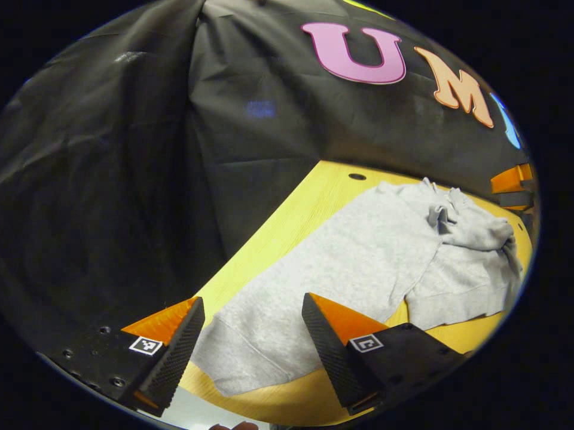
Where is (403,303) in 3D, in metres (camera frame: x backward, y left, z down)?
(-0.171, -0.143, 0.113)

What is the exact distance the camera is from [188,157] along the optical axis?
0.507 meters

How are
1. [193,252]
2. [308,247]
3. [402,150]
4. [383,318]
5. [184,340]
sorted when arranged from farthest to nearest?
[193,252] → [402,150] → [308,247] → [383,318] → [184,340]

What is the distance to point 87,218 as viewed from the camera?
0.205 m

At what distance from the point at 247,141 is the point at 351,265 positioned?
53.0cm

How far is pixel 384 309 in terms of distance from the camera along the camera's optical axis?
166mm

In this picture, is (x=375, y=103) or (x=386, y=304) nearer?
(x=386, y=304)

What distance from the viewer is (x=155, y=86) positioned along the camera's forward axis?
0.276m

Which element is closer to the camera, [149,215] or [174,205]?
[149,215]

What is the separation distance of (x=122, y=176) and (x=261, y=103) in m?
0.468

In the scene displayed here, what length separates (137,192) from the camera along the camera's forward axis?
32.7 centimetres

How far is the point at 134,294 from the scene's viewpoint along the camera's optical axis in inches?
13.24

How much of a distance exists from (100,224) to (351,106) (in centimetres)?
74.2

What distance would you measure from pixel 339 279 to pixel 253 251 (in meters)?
0.126

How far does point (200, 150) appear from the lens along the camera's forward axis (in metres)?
0.549

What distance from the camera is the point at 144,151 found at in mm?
323

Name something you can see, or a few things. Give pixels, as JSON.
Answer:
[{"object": "folded sleeve", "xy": [467, 224]}]

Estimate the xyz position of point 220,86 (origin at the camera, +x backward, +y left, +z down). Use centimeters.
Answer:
(-44.8, 18.2, -46.3)
